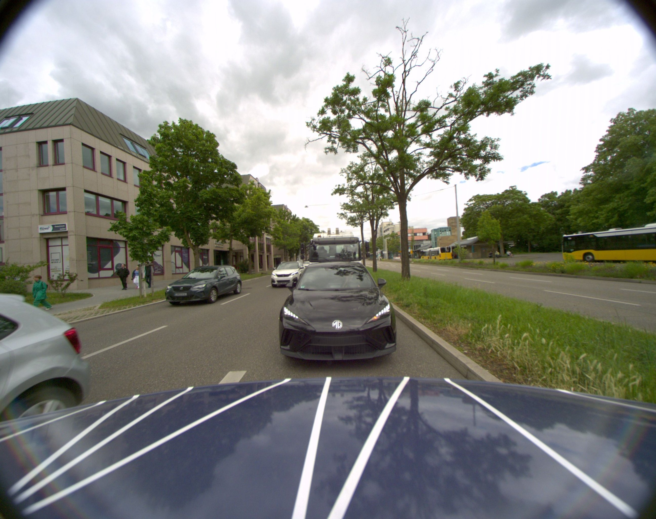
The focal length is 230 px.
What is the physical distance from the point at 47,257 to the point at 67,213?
138 inches

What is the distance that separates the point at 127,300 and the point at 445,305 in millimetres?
14287

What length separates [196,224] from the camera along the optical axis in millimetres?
15443

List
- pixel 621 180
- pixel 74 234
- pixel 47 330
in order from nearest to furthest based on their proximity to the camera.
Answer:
pixel 47 330 → pixel 74 234 → pixel 621 180

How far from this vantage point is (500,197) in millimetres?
39865

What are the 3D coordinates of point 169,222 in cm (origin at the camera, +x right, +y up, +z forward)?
(-1084, 268, 1561)

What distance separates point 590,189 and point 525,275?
1638 cm

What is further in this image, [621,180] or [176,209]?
[621,180]

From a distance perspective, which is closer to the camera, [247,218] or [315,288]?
[315,288]

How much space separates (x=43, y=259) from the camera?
1571 centimetres

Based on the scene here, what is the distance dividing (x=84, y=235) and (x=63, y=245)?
1686mm

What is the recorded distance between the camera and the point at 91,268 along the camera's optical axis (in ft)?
54.3

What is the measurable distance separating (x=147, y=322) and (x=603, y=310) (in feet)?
43.6

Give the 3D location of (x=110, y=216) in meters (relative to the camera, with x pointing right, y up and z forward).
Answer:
(-17.21, 3.61, 18.11)

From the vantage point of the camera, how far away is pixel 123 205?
62.4 feet

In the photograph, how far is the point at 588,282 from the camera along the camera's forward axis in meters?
12.6

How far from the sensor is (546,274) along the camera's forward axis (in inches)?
644

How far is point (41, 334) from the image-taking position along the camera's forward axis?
204cm

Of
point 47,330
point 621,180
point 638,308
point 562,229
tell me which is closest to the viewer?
point 47,330

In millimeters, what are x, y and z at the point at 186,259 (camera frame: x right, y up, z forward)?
(-16207, 248, 26114)

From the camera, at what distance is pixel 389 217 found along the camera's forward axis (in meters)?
19.5

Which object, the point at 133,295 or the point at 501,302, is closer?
the point at 501,302

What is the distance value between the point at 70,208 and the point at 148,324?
51.4ft
